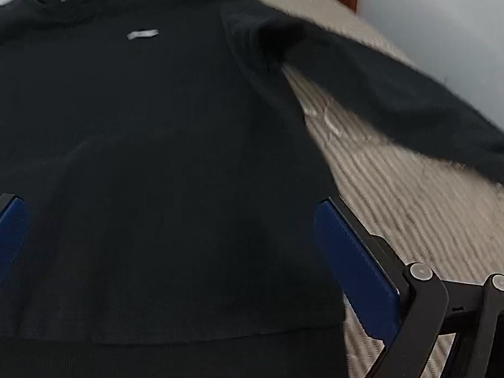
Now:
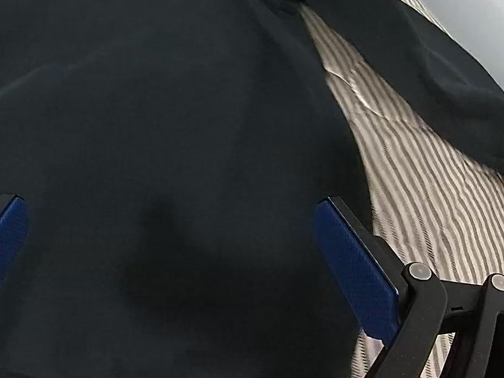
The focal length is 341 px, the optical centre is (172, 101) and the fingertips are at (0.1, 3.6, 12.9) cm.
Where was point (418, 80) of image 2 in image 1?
[373, 106]
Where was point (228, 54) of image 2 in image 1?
[229, 112]
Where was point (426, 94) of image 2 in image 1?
[383, 115]
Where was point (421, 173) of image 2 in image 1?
[384, 174]
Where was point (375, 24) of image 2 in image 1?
[340, 71]
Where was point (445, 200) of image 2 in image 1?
[407, 189]
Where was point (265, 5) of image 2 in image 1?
[253, 71]
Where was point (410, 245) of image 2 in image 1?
[379, 224]
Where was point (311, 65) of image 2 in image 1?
[292, 112]
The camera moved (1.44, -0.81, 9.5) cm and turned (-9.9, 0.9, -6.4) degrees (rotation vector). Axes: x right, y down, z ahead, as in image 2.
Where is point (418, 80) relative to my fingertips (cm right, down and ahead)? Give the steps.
Match in image 1: (373, 106)
Lens distortion: too large to triangulate
Depth ~ 20.8 cm
Right of the camera ~ 18.6 cm
Down from the camera ~ -1.6 cm
From the fingertips = (right, down, depth) - fingertips = (18.6, -1.6, 20.8) - (0.1, 3.6, 12.9) = (18.5, -5.2, 7.9) cm
If I closed now, would that point be between the fingertips? no
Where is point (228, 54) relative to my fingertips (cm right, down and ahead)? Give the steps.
Match in image 1: (229, 112)
Lens distortion: small
Without the rotation = (229, 112) rotated by (9.9, -0.9, 6.4) degrees = (226, 59)
Shift in y = 59 - 54 = 5 px, too small to triangulate
Depth ~ 24.5 cm
Right of the camera = (x - centre x) * depth / focal length = (228 - 172) * 24.5 / 341 = 4.0 cm
Down from the camera = (y - centre y) * depth / focal length = (54 - 101) * 24.5 / 341 = -3.4 cm
From the fingertips = (right, down, depth) - fingertips = (4.0, -3.4, 24.5) - (0.1, 3.6, 12.9) = (3.9, -7.0, 11.6) cm
If I closed now, would that point be between the fingertips? no
